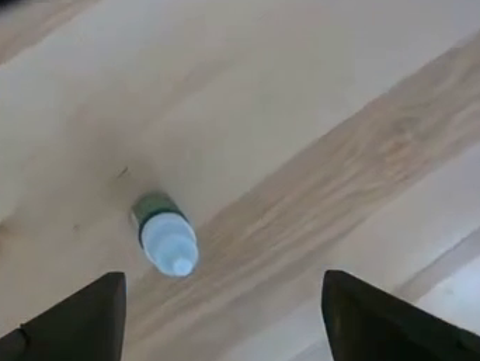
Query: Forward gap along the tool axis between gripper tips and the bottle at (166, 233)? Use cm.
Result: About 4.1 cm.
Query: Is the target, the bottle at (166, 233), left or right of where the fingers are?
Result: Should be left.
